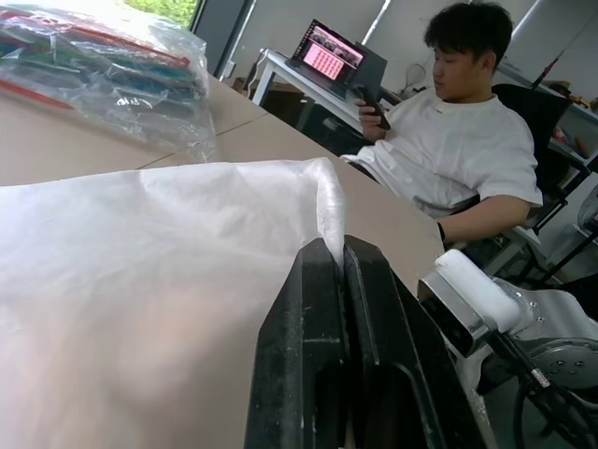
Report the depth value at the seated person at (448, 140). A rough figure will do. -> 42 in
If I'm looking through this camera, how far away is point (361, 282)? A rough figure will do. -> 3 in
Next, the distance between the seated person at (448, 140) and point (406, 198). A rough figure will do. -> 8 in
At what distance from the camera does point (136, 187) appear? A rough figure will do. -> 5 in
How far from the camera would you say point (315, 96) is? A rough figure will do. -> 59 in
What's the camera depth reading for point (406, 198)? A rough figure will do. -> 43 in
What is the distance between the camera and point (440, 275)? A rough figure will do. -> 8 in
